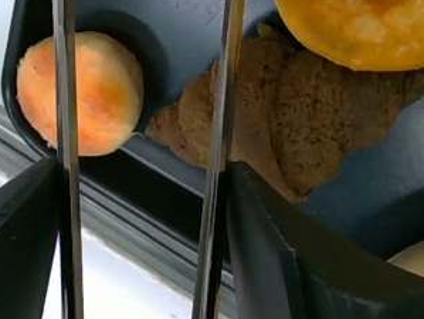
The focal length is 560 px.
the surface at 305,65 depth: 0.218 m
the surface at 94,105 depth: 0.254 m
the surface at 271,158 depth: 0.217 m
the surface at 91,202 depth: 0.344 m
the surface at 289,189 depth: 0.226 m
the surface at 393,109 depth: 0.215 m
